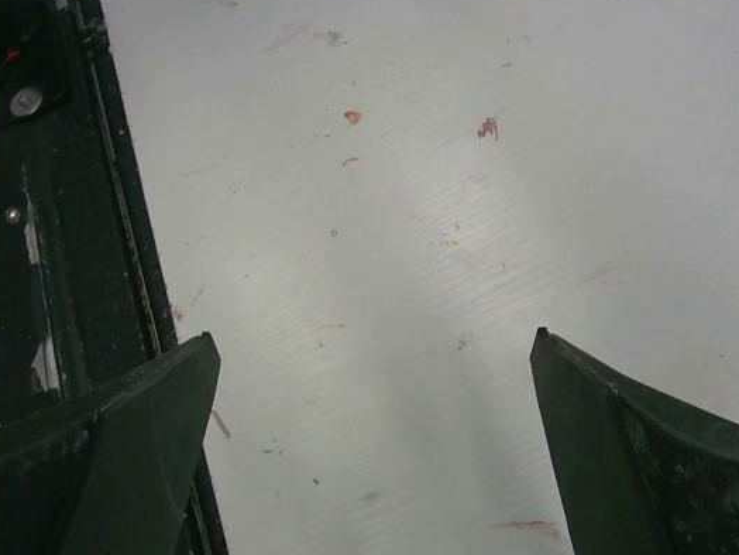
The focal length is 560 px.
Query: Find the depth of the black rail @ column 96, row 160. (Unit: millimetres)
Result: 425 millimetres from the camera.
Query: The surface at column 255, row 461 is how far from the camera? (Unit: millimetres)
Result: Looks like 313 millimetres.
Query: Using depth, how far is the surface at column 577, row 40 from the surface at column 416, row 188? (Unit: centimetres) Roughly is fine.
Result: It comes to 15 centimetres.
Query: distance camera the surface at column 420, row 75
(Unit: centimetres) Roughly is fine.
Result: I'd estimate 37 centimetres.
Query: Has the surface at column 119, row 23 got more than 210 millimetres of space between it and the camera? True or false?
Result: true
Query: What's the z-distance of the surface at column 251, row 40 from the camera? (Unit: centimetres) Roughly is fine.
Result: The camera is 43 centimetres from the surface at column 251, row 40.
